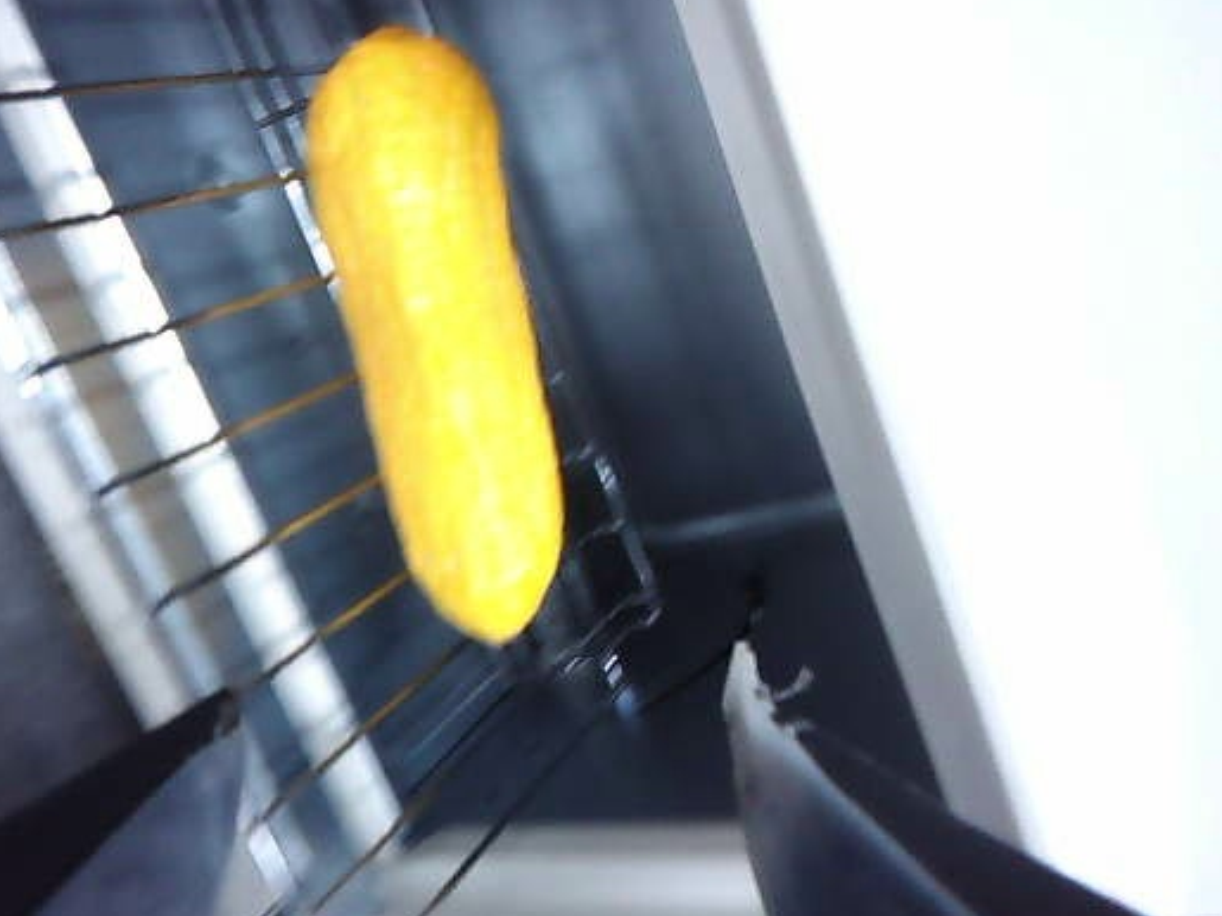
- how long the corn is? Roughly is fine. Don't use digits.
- One hundred thirty-one millimetres.
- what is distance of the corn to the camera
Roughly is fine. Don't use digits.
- Two hundred twenty-two millimetres.
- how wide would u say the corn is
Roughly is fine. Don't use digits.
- Forty millimetres.
